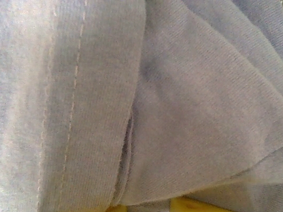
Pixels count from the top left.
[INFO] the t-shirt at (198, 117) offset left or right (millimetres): right: 16
